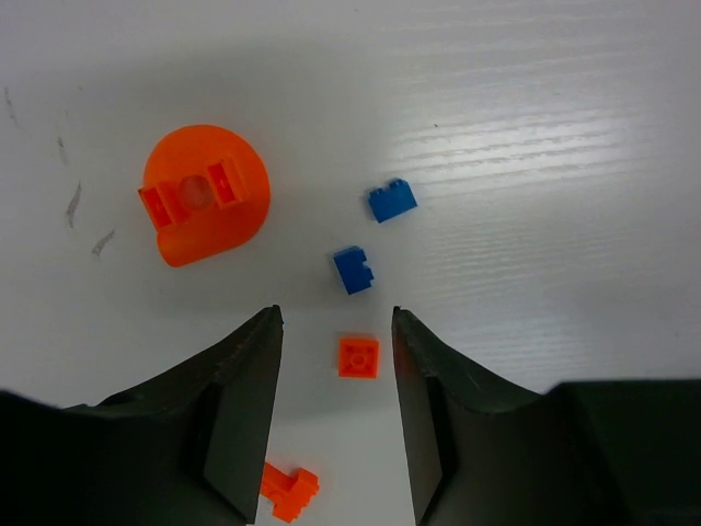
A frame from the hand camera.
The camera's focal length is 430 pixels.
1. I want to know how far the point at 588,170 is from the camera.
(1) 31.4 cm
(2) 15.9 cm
2
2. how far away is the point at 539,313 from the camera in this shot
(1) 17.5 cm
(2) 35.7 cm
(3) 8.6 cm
1
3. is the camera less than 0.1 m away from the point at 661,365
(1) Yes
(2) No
2
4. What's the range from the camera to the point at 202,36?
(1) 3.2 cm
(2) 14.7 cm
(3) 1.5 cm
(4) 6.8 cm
2
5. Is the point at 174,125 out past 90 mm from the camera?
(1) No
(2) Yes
2
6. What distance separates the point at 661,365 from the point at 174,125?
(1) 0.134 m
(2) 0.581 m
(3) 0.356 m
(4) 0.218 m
4
